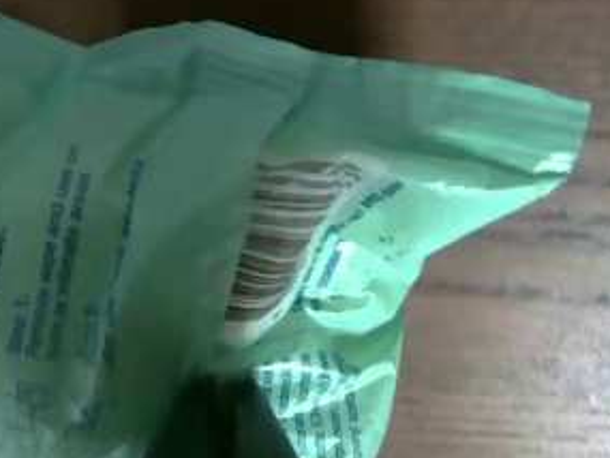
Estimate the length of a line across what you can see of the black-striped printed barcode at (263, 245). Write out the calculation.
Physical size ~ 2.1 cm
Edges: (227, 308), (314, 161)
Size in the image = sqrt((314 - 227)**2 + (308 - 161)**2) = 171 px
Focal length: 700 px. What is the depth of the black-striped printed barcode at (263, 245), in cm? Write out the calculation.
Distance from the camera = focal length * physical size / size in the image = 700 * 2.1 / 171 = 8.6 cm
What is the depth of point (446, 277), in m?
0.114
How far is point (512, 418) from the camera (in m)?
0.122
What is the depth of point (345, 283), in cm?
9.3
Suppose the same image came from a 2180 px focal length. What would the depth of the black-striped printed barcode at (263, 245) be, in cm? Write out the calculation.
Distance from the camera = focal length * physical size / size in the image = 2180 * 2.1 / 171 = 26.8 cm
